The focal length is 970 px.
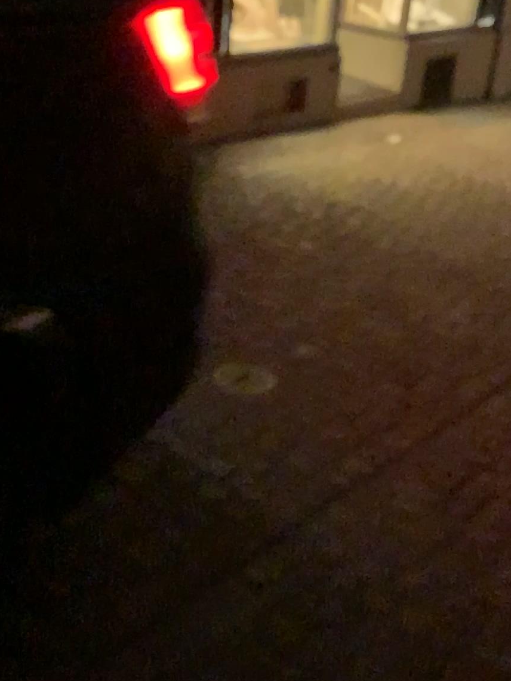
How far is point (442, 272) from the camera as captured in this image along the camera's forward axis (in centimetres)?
436

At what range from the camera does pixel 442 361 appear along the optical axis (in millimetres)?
3454

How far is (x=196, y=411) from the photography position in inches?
112

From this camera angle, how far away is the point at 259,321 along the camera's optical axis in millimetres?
3484

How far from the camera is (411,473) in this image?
8.78 ft

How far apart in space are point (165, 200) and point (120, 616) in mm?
867

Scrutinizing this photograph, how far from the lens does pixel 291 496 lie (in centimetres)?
248

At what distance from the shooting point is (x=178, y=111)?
1.59m

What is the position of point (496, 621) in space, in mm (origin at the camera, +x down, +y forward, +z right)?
(611, 2062, 524)

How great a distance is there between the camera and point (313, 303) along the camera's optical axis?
3758mm

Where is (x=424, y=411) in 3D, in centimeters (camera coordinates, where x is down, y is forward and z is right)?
(23, 306, 54)

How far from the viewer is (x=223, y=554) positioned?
2.22 m

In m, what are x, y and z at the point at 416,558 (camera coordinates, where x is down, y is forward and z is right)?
(0.52, 2.28, 0.38)
